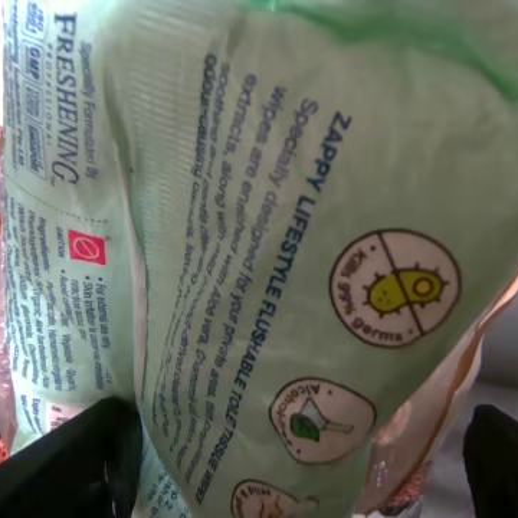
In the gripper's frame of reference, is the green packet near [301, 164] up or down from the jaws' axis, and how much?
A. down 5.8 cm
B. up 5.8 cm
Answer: B. up 5.8 cm
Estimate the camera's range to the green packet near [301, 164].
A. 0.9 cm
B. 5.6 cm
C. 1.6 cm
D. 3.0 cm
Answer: B. 5.6 cm
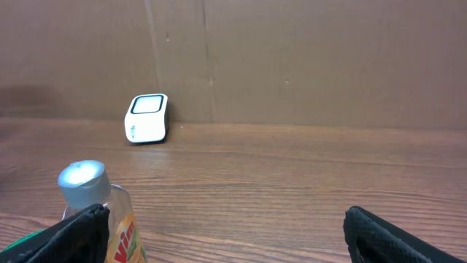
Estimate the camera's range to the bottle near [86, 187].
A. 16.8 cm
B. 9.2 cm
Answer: A. 16.8 cm
